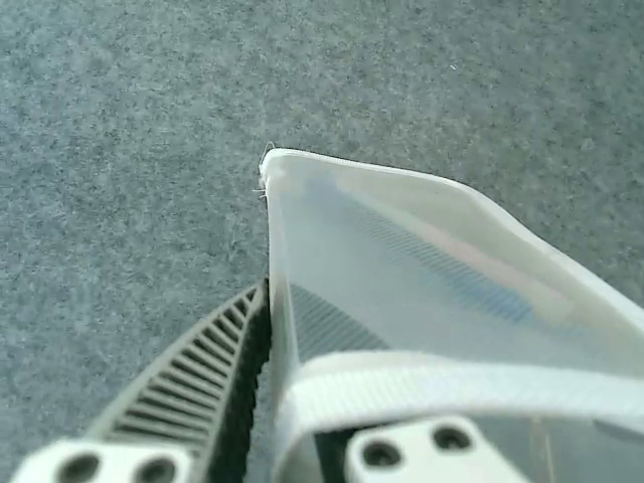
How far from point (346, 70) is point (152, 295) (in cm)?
17.0

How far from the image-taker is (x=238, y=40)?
0.883ft

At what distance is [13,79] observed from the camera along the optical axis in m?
0.252

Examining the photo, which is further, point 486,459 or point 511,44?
point 511,44

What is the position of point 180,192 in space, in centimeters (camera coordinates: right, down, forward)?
(-7.7, -2.9, 25.0)

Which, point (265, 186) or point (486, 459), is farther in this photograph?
point (265, 186)

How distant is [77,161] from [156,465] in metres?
0.221

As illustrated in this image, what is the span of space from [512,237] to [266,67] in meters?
0.173

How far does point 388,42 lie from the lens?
10.91 inches

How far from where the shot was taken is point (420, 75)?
0.275 metres

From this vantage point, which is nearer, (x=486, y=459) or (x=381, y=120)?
(x=486, y=459)

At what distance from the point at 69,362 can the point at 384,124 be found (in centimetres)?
21.2

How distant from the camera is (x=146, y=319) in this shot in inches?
9.31

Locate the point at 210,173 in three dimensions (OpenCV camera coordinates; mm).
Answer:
(-61, -40, 253)

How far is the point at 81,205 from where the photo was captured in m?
0.244

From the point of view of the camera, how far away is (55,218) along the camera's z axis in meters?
0.241

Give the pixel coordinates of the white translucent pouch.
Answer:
[423, 283]

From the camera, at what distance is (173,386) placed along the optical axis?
0.299 feet
